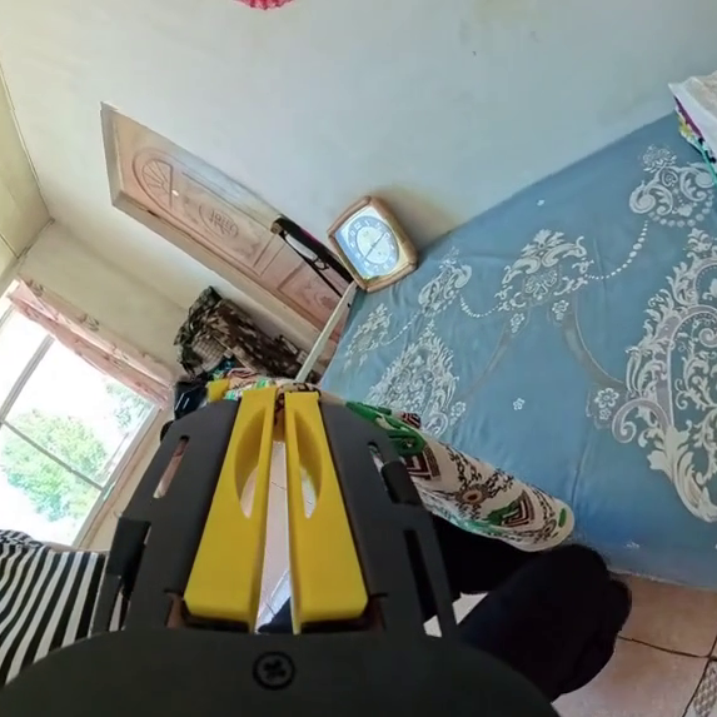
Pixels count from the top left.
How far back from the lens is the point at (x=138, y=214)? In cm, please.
221.0
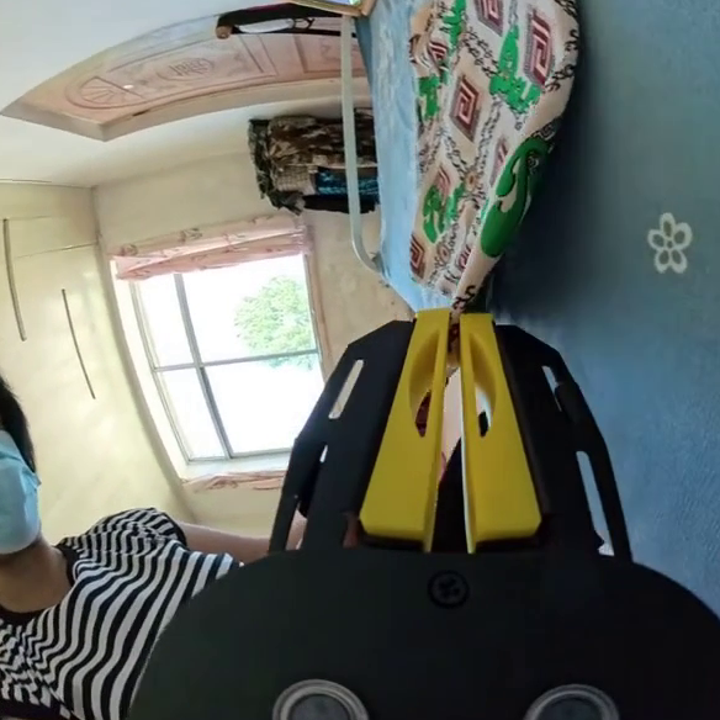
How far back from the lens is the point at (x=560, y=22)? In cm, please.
10.7
